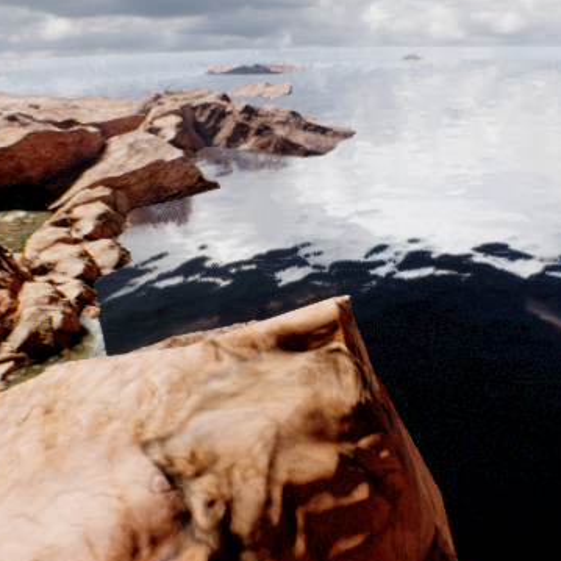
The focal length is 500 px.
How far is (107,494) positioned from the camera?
1084 cm

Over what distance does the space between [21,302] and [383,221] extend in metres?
48.2

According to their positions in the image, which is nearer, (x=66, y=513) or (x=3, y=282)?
(x=66, y=513)

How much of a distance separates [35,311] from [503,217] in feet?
206

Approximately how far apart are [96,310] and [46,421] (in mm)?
43847

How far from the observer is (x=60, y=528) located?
395 inches

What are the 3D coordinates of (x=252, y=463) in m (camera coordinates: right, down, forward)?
(-0.60, 4.09, 11.87)

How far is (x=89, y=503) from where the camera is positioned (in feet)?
34.9

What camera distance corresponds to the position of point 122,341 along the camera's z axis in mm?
49949

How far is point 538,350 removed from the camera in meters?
45.3

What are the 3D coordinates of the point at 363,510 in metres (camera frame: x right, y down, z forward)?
(1.98, 5.31, 12.17)

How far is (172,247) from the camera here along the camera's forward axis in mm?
68477

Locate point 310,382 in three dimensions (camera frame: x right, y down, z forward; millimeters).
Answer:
(854, 2731, 14057)

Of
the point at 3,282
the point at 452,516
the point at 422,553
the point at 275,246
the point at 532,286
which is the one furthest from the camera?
the point at 275,246

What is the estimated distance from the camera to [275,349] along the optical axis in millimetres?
15020

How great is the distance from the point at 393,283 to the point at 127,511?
49.8 meters

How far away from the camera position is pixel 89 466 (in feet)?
37.5

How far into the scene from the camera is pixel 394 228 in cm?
7096

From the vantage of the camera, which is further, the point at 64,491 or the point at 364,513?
the point at 364,513

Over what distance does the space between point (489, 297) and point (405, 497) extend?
4542 cm

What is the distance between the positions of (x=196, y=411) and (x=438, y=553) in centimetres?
804

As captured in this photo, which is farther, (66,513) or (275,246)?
(275,246)

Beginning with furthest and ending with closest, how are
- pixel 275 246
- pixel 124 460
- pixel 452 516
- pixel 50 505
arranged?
pixel 275 246 > pixel 452 516 > pixel 124 460 > pixel 50 505
